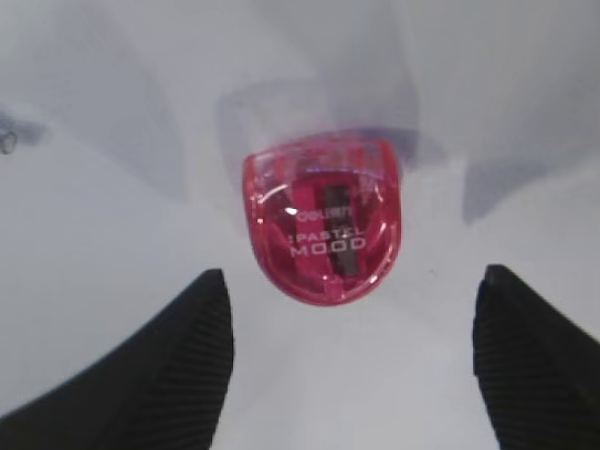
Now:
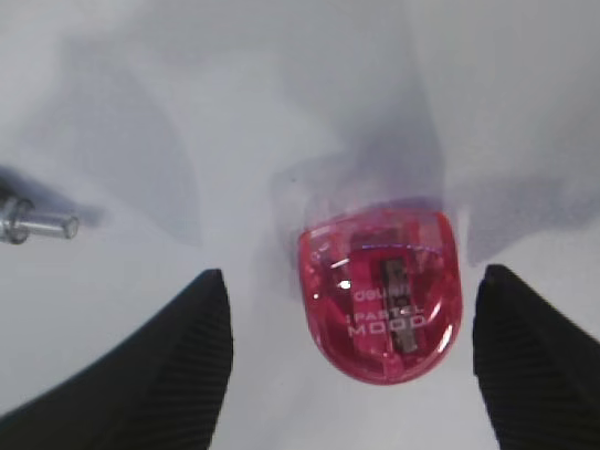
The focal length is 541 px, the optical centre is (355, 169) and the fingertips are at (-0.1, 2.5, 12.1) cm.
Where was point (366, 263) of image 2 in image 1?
[311, 187]
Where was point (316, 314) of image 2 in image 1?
[260, 237]
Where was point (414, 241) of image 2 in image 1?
[358, 166]
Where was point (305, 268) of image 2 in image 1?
[249, 192]
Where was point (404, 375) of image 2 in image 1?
[346, 296]
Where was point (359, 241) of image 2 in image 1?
[304, 165]
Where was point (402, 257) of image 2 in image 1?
[346, 181]
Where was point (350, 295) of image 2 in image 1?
[294, 217]
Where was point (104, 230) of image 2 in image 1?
[41, 148]
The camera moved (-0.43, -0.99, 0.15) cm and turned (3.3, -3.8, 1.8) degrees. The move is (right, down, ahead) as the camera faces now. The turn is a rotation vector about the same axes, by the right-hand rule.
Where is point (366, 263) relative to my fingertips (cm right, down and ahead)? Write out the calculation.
Same point in image 1: (311, 187)
Lens distortion: small
Without the rotation = (311, 187) rotated by (-3.3, 3.8, -1.8) degrees = (348, 219)
Shift in y = 219 - 263 = -44 px
Pixels from centre = 219 - 169 = 50 px
Depth = (focal length * move down - pixels from centre * move ahead) / shift = (541 * (-0.99) - 50 * 0.15) / (-44) = (-535.59 - 7.5) / (-44) = -543.09 / (-44) = 12.3 cm
Right of the camera = (x - centre x) * depth / focal length = (366 - 355) * 12.3 / 541 = 0.3 cm
Down from the camera = (y - centre y) * depth / focal length = (263 - 169) * 12.3 / 541 = 2.1 cm
Offset = (right, down, depth) - fingertips = (0.3, 2.1, 12.3) - (-0.1, 2.5, 12.1) = (0.4, -0.4, 0.2) cm
If I closed now, would that point be between the fingertips? yes
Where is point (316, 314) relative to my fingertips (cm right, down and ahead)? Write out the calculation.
Same point in image 1: (260, 237)
Lens distortion: small
Without the rotation = (260, 237) rotated by (-3.3, 3.8, -1.8) degrees = (299, 271)
Shift in y = 271 - 314 = -43 px
Pixels from centre = 271 - 169 = 102 px
Depth = (focal length * move down - pixels from centre * move ahead) / shift = (541 * (-0.99) - 102 * 0.15) / (-43) = (-535.59 - 15.3) / (-43) = -550.89 / (-43) = 12.8 cm
Right of the camera = (x - centre x) * depth / focal length = (316 - 355) * 12.8 / 541 = -0.9 cm
Down from the camera = (y - centre y) * depth / focal length = (314 - 169) * 12.8 / 541 = 3.4 cm
Offset = (right, down, depth) - fingertips = (-0.9, 3.4, 12.8) - (-0.1, 2.5, 12.1) = (-0.8, 0.9, 0.7) cm
If I closed now, would that point be between the fingertips? maybe
